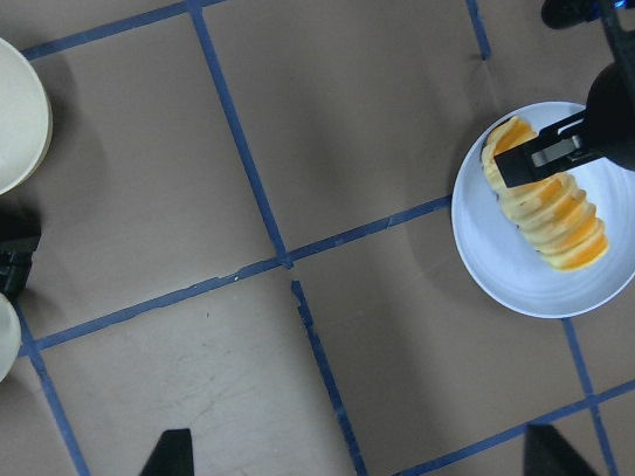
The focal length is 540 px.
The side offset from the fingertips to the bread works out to 19 centimeters to the right.
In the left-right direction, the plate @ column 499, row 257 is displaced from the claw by 16 centimeters to the right.
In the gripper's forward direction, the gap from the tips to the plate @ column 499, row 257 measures 36 centimeters.
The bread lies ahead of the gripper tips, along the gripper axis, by 32 centimeters.
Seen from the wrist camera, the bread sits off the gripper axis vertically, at 5 centimeters up.
